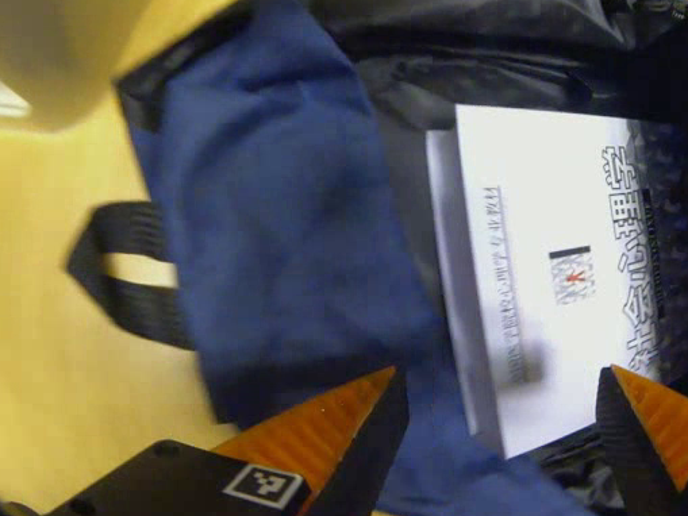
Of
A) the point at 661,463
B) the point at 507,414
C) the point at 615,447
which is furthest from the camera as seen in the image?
the point at 507,414

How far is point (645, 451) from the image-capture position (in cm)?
7.7

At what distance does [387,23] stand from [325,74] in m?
0.035

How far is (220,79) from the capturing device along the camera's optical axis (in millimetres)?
157

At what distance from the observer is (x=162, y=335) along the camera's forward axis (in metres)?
0.179

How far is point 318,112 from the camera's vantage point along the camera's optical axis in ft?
0.548

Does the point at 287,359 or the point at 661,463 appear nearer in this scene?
the point at 661,463

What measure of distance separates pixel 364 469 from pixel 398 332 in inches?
3.07

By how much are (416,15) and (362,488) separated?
0.609ft

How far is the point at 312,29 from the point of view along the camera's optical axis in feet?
0.477

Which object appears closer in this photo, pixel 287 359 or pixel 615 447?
pixel 615 447

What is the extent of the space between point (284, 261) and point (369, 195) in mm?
45

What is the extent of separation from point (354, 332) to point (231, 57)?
13.4 centimetres

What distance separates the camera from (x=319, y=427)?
0.114 meters

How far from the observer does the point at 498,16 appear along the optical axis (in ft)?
0.466

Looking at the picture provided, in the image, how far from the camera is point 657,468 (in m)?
0.069

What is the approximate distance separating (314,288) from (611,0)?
187mm

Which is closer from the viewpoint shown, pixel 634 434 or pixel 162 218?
pixel 634 434

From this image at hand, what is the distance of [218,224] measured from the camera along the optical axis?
0.541ft

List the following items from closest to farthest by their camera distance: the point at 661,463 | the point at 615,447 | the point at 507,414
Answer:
1. the point at 661,463
2. the point at 615,447
3. the point at 507,414

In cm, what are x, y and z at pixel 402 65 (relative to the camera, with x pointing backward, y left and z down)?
(-17.3, -2.0, -9.6)

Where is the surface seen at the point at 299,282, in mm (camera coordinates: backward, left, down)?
(-171, 18, 11)

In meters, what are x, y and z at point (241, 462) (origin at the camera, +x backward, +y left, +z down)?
(-0.090, 0.030, 0.054)
